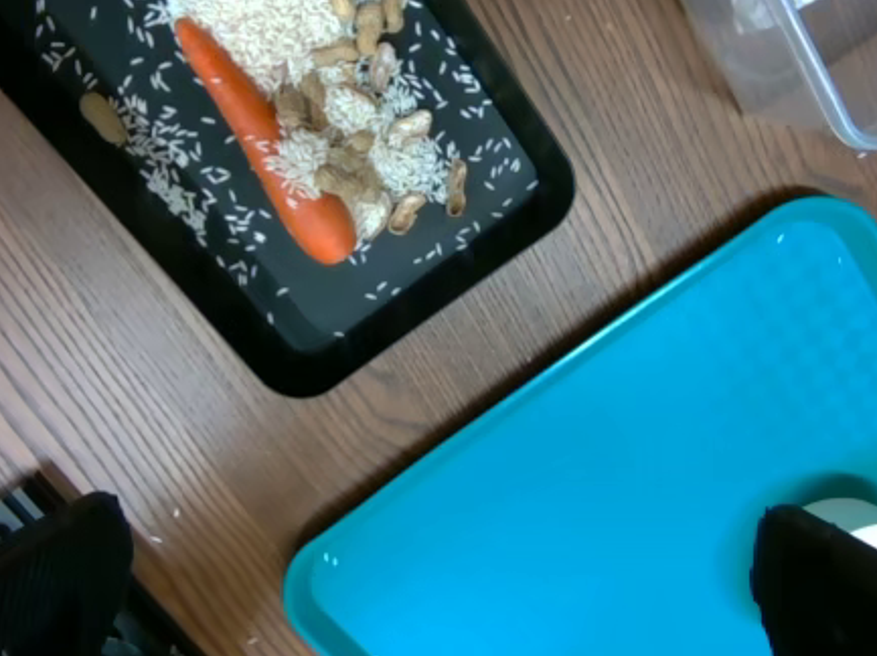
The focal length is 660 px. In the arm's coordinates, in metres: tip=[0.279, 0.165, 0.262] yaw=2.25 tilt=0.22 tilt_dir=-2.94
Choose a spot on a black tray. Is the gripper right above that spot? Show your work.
Black tray: at (308, 316)
Going straight down, the gripper lands at: (391, 233)
Error right in the image ≈ -0.045 m
Error up in the image ≈ -0.047 m
Image right, in the arm's axes = (cos(yaw), sin(yaw)) = (cos(2.25), sin(2.25)) = (-0.628, 0.778)
Image up, in the arm's axes = (-sin(yaw), cos(yaw)) = (-0.778, -0.628)
Move = error right * image right + error up * image up = -0.045 * (-0.628, 0.778) + (-0.047) * (-0.778, -0.628) = (0.065, -0.005) m
New position = tip + move = (0.279, 0.165) + (0.065, -0.005) = (0.344, 0.160) m
Distance to move = sqrt(0.065^2 + (-0.005)^2) = 0.065 m
Lined up (within 0.02 m)? 0.065 >= 0.02, so no
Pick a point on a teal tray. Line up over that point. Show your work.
Teal tray: at (768, 393)
Going straight down, the gripper lands at: (391, 233)
Error right in the image ≈ 0.228 m
Error up in the image ≈ -0.099 m
Image right, in the arm's axes = (cos(yaw), sin(yaw)) = (cos(2.25), sin(2.25)) = (-0.628, 0.778)
Image up, in the arm's axes = (-sin(yaw), cos(yaw)) = (-0.778, -0.628)
Move = error right * image right + error up * image up = 0.228 * (-0.628, 0.778) + (-0.099) * (-0.778, -0.628) = (-0.066, 0.240) m
New position = tip + move = (0.279, 0.165) + (-0.066, 0.240) = (0.213, 0.405) m
Distance to move = sqrt((-0.066)^2 + 0.240^2) = 0.249 m
Already lined up (within 0.02 m)? 0.249 >= 0.02, so no
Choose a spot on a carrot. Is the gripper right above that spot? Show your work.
Carrot: at (316, 221)
Going straight down, the gripper lands at: (391, 233)
Error right in the image ≈ -0.037 m
Error up in the image ≈ 0.010 m
Image right, in the arm's axes = (cos(yaw), sin(yaw)) = (cos(2.25), sin(2.25)) = (-0.628, 0.778)
Image up, in the arm's axes = (-sin(yaw), cos(yaw)) = (-0.778, -0.628)
Move = error right * image right + error up * image up = -0.037 * (-0.628, 0.778) + 0.010 * (-0.778, -0.628) = (0.015, -0.035) m
New position = tip + move = (0.279, 0.165) + (0.015, -0.035) = (0.294, 0.130) m
Distance to move = sqrt(0.015^2 + (-0.035)^2) = 0.038 m
Lined up (within 0.02 m)? 0.038 >= 0.02, so no
